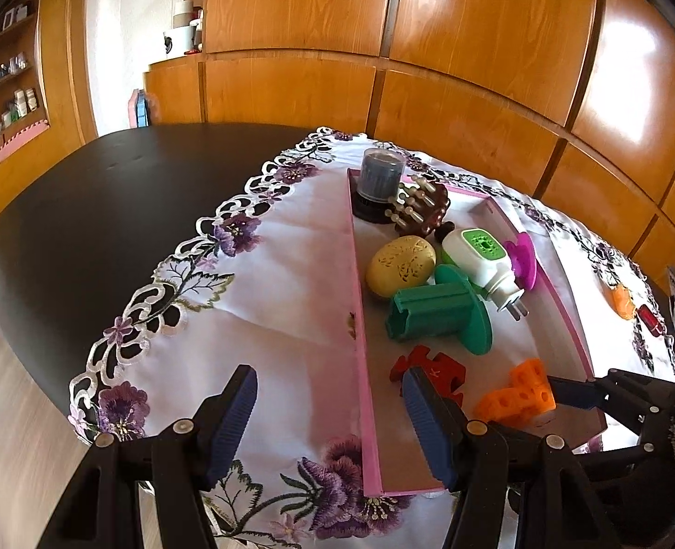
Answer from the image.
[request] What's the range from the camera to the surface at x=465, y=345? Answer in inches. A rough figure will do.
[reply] 7in
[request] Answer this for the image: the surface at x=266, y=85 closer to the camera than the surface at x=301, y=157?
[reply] Nope
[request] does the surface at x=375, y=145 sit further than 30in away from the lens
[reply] Nope
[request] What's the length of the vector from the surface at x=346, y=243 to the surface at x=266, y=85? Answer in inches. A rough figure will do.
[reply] 18in
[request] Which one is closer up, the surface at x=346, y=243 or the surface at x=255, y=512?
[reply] The surface at x=255, y=512
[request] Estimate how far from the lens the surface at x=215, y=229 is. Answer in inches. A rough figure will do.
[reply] 10in
